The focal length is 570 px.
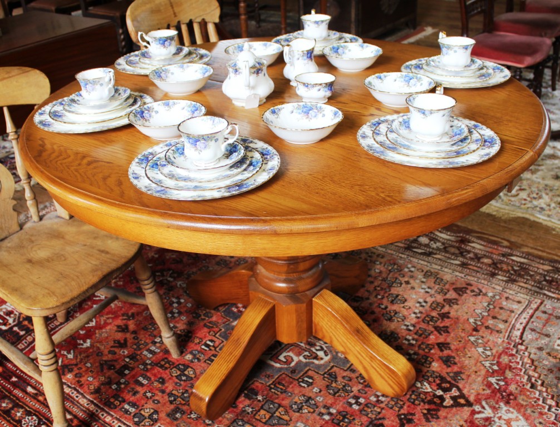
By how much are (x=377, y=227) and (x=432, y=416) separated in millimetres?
717

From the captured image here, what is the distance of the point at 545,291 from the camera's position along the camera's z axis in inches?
77.3

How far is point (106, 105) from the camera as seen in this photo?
146 centimetres

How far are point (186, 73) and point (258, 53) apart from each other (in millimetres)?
283

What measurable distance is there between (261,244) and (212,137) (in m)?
0.24

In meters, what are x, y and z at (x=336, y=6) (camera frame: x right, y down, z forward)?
(0.43, -1.59, 4.41)

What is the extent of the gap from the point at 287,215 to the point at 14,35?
2.96 m

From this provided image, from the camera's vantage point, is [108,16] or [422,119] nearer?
[422,119]

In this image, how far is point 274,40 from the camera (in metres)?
1.97

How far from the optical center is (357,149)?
4.16 ft

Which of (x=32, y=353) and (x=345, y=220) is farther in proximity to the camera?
(x=32, y=353)

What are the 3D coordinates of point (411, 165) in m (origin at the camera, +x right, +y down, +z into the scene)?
(0.27, -0.10, 1.17)

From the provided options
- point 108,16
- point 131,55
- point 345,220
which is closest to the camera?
point 345,220

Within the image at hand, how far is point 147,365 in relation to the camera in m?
1.71

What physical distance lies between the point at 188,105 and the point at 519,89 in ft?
2.98

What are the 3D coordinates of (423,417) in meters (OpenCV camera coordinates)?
(0.38, 0.54, 1.51)

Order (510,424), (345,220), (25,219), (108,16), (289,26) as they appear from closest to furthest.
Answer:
(345,220) → (510,424) → (25,219) → (108,16) → (289,26)

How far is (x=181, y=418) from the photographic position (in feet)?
5.04

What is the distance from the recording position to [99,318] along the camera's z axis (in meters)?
1.91

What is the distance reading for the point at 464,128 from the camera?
1265 mm

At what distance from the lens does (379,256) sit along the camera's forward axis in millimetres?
2189

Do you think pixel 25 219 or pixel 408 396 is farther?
pixel 25 219

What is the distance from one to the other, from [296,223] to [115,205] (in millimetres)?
343
